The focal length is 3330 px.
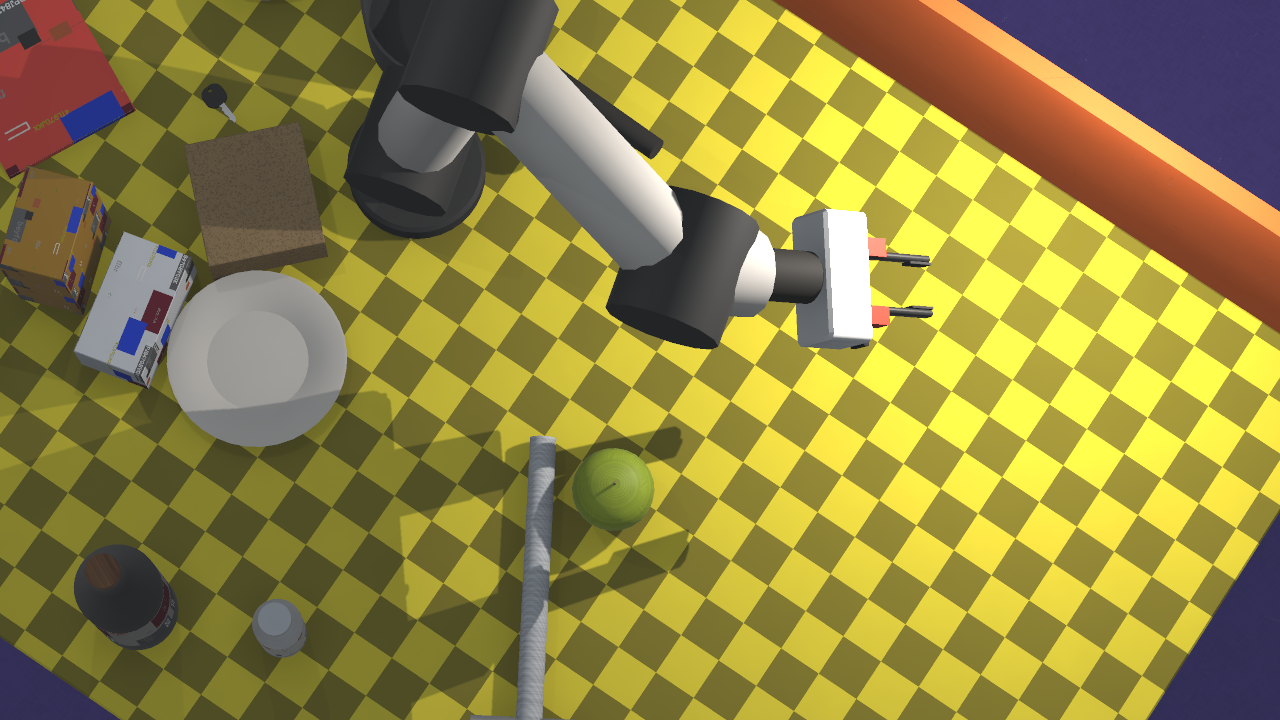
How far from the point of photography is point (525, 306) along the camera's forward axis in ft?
10.565

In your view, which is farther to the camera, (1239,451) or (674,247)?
(1239,451)

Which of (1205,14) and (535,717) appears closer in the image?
(535,717)

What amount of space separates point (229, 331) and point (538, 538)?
359 millimetres

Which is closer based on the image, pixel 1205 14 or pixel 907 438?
pixel 907 438

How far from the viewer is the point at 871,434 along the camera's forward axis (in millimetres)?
3212

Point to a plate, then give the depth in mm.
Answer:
[256, 358], 3195 mm

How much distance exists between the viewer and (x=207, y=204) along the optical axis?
3158mm

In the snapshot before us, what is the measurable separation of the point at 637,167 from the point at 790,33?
55.0 centimetres

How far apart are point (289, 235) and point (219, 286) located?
9.4cm

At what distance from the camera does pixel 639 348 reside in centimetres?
321.8

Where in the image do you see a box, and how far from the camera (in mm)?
(255,200), 3161 mm

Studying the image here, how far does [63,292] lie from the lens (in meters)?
3.103

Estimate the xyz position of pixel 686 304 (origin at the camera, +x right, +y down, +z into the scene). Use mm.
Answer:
(39, -46, 2789)

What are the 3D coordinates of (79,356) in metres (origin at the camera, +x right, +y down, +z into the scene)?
(-0.528, -0.003, 3.143)

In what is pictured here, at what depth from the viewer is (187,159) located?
3166 millimetres

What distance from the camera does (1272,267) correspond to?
10.401ft

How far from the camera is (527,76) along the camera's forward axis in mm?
2719

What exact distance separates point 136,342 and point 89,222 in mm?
121
